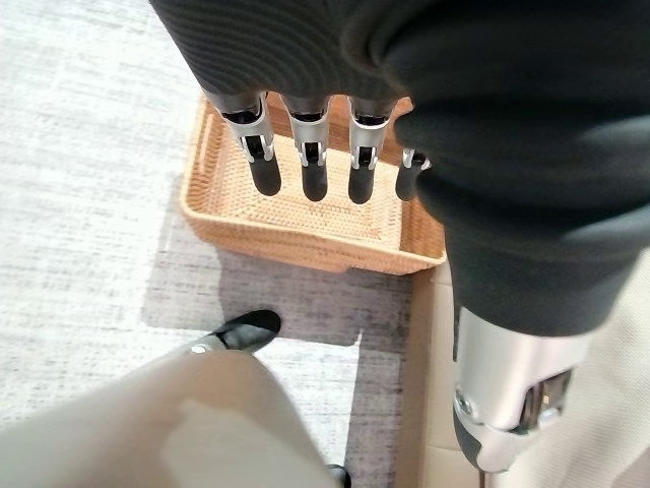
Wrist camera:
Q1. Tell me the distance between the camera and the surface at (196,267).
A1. approx. 596 mm

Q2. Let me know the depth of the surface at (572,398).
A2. approx. 351 mm

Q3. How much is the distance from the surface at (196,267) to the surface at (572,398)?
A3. approx. 593 mm

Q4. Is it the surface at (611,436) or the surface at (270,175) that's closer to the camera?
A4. the surface at (270,175)

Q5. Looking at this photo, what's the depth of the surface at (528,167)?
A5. approx. 47 mm

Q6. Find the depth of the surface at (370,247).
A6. approx. 437 mm

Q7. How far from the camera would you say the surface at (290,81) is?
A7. approx. 84 mm

